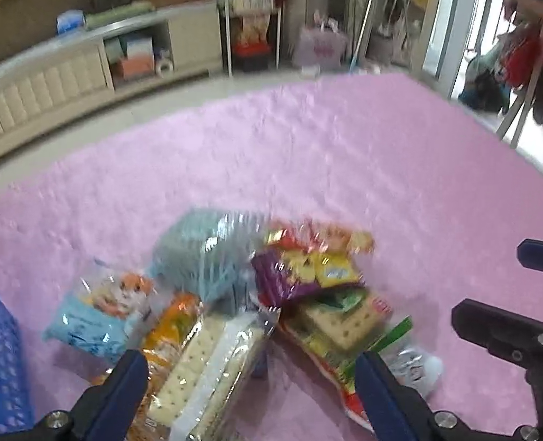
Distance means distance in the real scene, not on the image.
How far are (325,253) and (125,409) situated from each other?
17.9 centimetres

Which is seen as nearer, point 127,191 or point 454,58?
point 127,191

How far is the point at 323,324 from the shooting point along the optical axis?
197 mm

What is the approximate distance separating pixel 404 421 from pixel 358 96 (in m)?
0.50

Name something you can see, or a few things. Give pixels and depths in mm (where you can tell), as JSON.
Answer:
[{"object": "purple bag", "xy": [300, 271], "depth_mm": 217}, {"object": "pink quilt", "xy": [350, 165], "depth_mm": 352}, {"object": "pale blue bag", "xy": [96, 308], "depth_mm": 185}, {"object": "teal-striped bag", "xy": [204, 250], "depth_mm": 203}, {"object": "clear cracker pack", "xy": [204, 376]}, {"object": "orange pack", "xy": [167, 321], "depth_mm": 195}]

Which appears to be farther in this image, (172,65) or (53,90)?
(172,65)

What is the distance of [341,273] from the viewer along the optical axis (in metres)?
0.22

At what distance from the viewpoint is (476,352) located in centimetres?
20.5

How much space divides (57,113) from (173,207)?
1307 mm

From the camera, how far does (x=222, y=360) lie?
6.49 inches

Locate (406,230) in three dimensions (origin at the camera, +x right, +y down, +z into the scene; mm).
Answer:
(128, 7, 289)

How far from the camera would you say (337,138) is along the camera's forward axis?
0.39 meters

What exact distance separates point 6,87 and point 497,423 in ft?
5.41

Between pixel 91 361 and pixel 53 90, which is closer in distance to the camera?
pixel 91 361

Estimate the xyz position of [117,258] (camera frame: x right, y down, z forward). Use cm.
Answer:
(-13.2, 3.0, 25.4)

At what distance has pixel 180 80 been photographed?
150.7cm

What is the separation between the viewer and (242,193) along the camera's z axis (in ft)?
1.03

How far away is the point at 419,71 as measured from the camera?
1.55m
